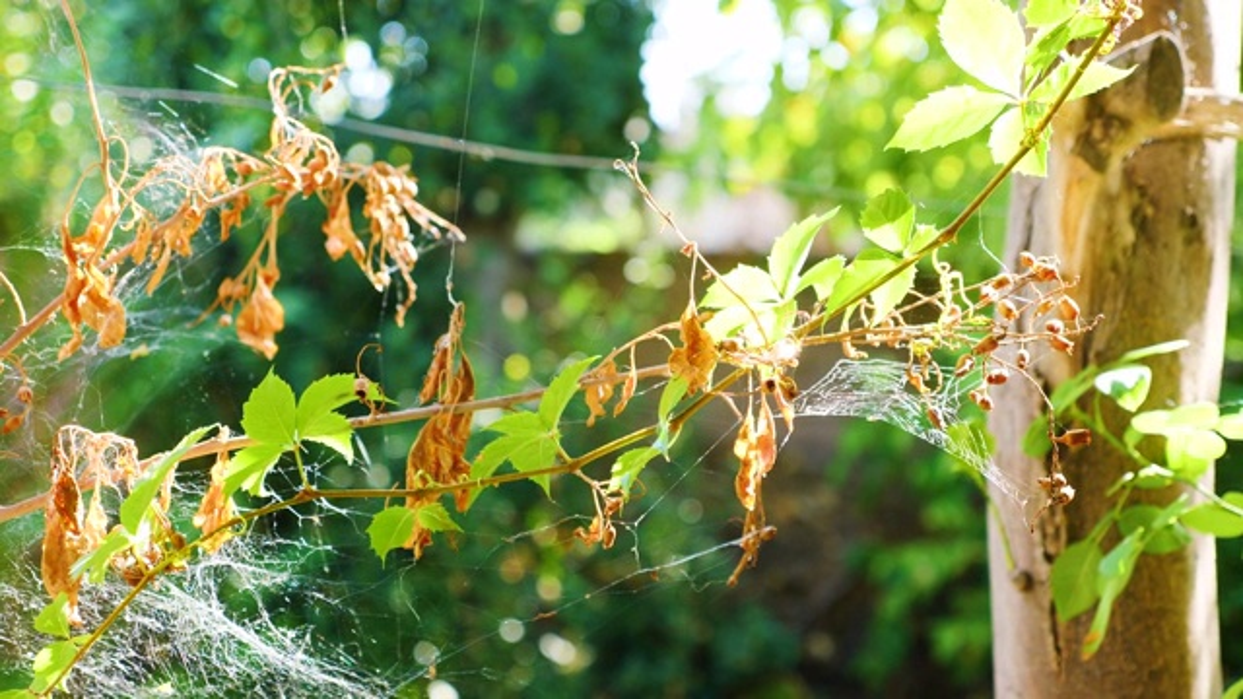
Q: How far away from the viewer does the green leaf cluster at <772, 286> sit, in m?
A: 0.833
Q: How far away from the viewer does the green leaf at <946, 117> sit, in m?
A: 0.839
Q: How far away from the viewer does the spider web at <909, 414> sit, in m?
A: 0.964
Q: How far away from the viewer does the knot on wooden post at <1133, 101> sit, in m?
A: 1.065
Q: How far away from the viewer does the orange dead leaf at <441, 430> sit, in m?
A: 0.873
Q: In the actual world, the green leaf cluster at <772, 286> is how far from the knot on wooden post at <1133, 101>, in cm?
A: 32.6
